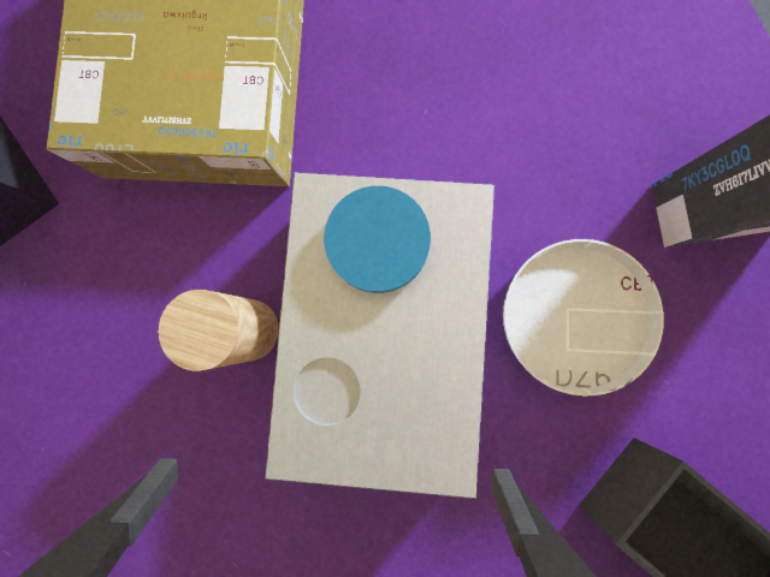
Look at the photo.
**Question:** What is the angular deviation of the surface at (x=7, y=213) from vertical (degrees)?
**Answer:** Approx. 0 deg.

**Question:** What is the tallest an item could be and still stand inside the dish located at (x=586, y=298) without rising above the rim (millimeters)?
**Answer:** Approx. 9 millimetres.

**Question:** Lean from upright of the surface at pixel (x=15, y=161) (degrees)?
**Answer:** Approx. 0 deg.

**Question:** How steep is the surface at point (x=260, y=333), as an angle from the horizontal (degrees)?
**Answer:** Approx. 90 deg.

